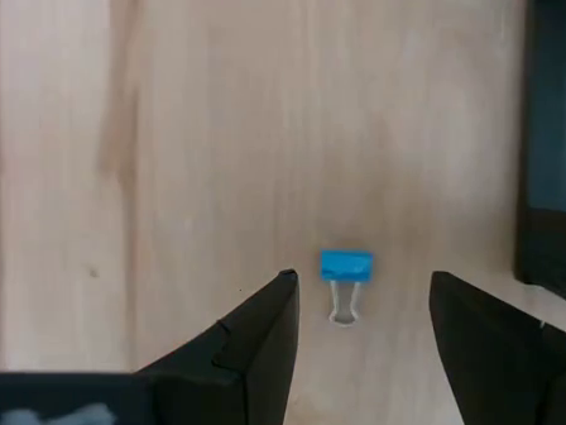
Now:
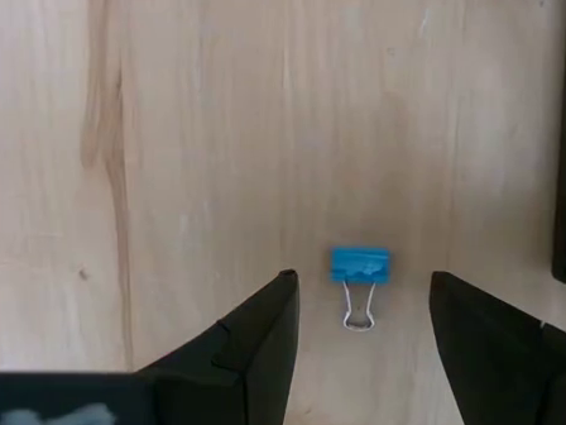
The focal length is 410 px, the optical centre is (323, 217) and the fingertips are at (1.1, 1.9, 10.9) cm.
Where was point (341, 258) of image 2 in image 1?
[330, 259]
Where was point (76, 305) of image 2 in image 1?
[84, 302]
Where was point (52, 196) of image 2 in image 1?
[67, 200]
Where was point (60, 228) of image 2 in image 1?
[73, 229]
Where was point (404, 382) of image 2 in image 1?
[384, 374]
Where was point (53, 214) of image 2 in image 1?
[68, 216]
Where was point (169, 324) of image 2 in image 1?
[171, 321]
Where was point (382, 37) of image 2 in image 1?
[368, 66]
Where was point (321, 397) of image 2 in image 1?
[308, 389]
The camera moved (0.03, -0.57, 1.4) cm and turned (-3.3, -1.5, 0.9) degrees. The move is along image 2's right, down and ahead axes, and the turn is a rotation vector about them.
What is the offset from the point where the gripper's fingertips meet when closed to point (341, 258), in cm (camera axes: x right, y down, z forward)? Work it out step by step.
Match in image 1: (330, 259)
Lens distortion: small
With the camera's turn undone = (330, 259) rotated by (3.3, 1.5, -0.9) degrees = (341, 235)
Parallax in y = 235 - 258 = -23 px
Pixels from centre = 235 - 217 = 18 px
Depth = (focal length * move down - pixels from centre * move ahead) / parallax = (410 * (-0.57) - 18 * 1.4) / (-23) = (-233.7 - 25.2) / (-23) = -258.9 / (-23) = 11.3 cm
Right of the camera = (x - centre x) * depth / focal length = (341 - 323) * 11.3 / 410 = 0.5 cm
Down from the camera = (y - centre y) * depth / focal length = (258 - 217) * 11.3 / 410 = 1.1 cm
Offset = (right, down, depth) - fingertips = (0.5, 1.1, 11.3) - (1.1, 1.9, 10.9) = (-0.6, -0.8, 0.4) cm
Would closing now pinch that exact spot? maybe
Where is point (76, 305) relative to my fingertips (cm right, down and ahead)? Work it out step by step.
Match in image 1: (84, 302)
Lens distortion: small
With the camera's turn undone = (84, 302) rotated by (3.3, 1.5, -0.9) degrees = (102, 280)
Parallax in x = 102 - 76 = 26 px
Pixels from centre = 102 - 323 = -221 px
Depth = (focal length * move right - pixels from centre * move ahead) / parallax = (410 * 0.03 - (-221) * 1.4) / 26 = (12.3 - (-309.4)) / 26 = 321.7 / 26 = 12.4 cm
Right of the camera = (x - centre x) * depth / focal length = (76 - 323) * 12.4 / 410 = -7.5 cm
Down from the camera = (y - centre y) * depth / focal length = (305 - 217) * 12.4 / 410 = 2.7 cm
Offset = (right, down, depth) - fingertips = (-7.5, 2.7, 12.4) - (1.1, 1.9, 10.9) = (-8.6, 0.8, 1.5) cm
Would closing now pinch that exact spot? no
